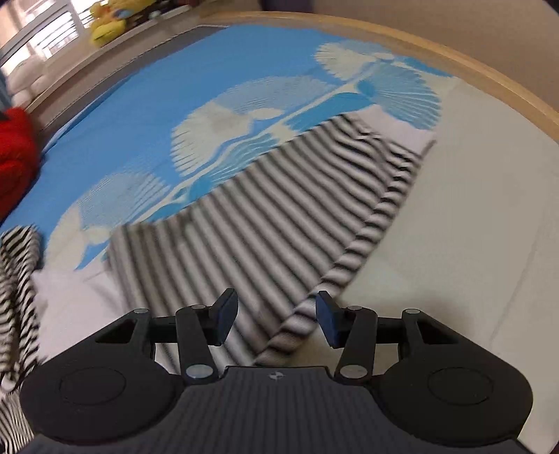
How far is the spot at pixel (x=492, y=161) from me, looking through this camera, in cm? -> 25.1
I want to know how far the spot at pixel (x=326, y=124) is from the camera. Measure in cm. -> 29.9
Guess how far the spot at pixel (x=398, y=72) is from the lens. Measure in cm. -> 37.6
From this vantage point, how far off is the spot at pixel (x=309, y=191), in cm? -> 25.6
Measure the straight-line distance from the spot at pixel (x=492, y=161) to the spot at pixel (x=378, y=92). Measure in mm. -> 206
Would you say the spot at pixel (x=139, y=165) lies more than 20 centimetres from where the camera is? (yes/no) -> yes
